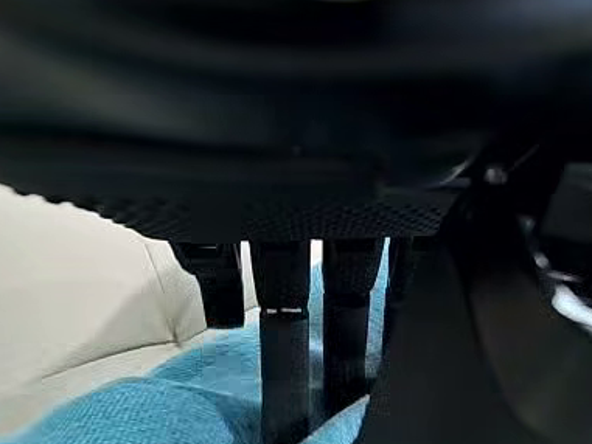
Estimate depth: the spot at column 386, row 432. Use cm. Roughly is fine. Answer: 7 centimetres
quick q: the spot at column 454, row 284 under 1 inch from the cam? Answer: no
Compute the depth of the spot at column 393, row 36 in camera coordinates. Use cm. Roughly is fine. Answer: 5 centimetres
